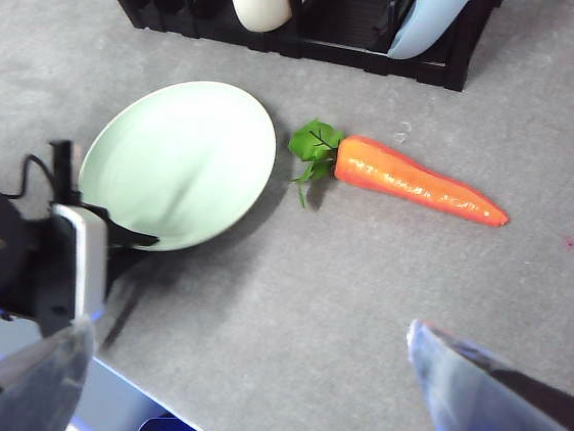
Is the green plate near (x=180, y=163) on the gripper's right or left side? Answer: left
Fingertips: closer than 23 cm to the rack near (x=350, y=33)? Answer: nope
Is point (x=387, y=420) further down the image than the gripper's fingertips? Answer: yep
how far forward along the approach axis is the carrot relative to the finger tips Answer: 25.6 cm
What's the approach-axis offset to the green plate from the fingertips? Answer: 34.9 cm
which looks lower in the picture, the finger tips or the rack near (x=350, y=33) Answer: the finger tips
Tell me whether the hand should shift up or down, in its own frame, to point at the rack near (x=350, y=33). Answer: up
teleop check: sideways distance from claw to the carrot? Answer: right: 8.7 cm
